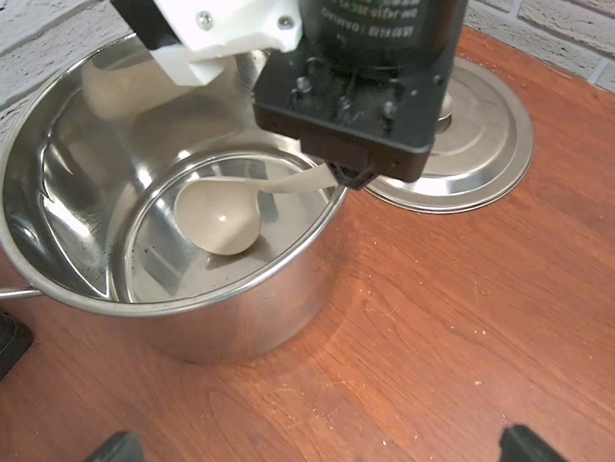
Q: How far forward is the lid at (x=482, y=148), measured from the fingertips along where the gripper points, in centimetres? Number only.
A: 38.3
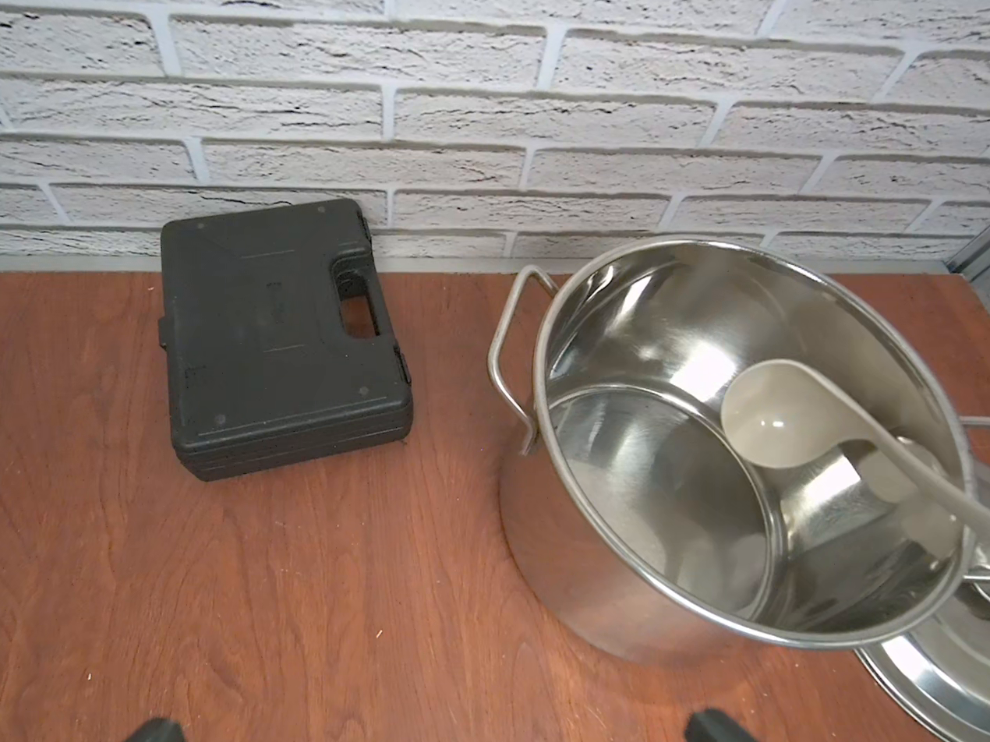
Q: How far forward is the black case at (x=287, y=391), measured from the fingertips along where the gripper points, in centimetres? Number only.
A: 32.0
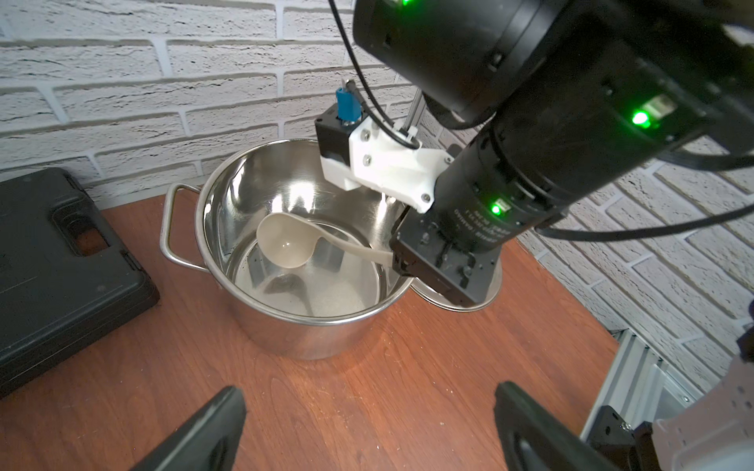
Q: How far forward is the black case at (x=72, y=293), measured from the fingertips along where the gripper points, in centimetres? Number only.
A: 17.7
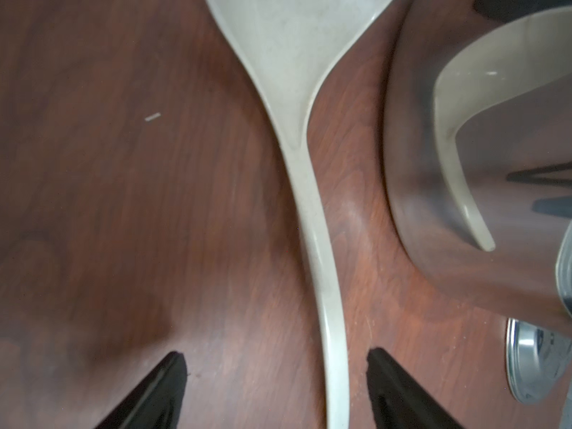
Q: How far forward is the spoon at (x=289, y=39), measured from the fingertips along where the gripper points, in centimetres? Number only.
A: 7.0
